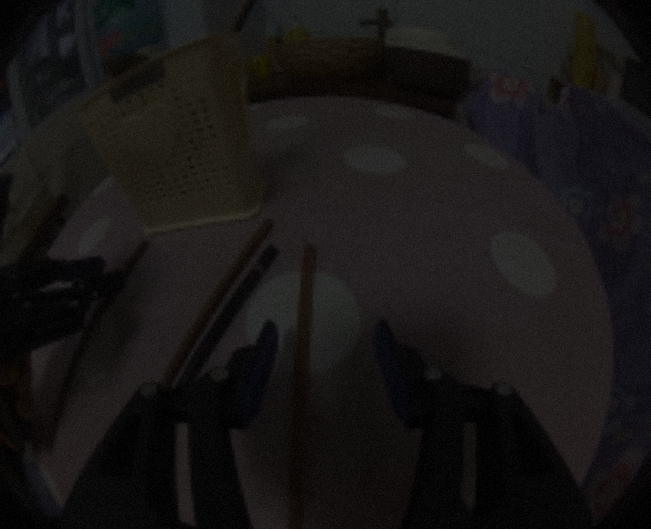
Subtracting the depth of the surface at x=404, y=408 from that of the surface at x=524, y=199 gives 0.15 m.
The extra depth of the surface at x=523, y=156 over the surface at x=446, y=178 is 0.20 m.
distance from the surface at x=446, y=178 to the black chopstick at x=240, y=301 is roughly 0.23 m
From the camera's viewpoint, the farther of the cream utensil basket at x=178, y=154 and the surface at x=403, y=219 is the surface at x=403, y=219.
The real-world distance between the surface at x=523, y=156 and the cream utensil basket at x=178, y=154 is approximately 0.69 m.
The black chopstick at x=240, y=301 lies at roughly 0.15 m from the camera.
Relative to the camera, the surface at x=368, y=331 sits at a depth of 0.14 m.
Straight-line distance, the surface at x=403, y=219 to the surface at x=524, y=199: 0.17 m.
